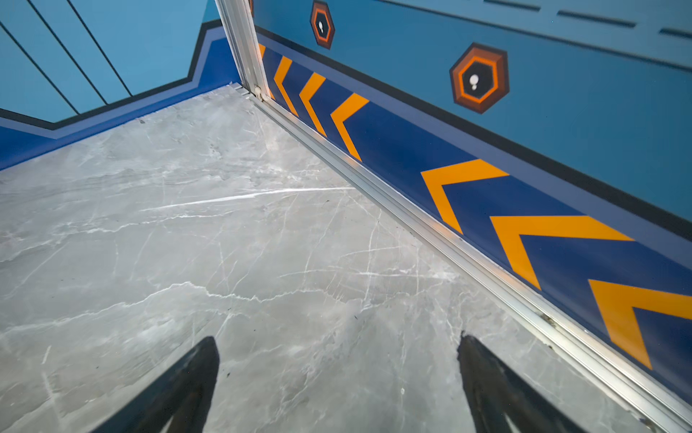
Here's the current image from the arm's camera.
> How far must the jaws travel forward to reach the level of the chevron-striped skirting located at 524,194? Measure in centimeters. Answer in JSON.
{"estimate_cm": 12}
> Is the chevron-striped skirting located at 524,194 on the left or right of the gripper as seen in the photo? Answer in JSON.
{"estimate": "right"}
